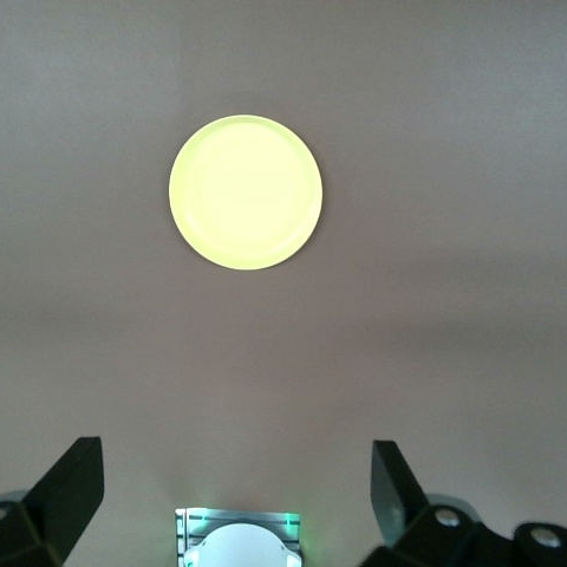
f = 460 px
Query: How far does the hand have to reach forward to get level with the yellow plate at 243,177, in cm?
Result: 41.6 cm.
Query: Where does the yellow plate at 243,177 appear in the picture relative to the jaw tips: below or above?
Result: Above.
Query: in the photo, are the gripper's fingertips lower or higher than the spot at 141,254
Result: Lower.
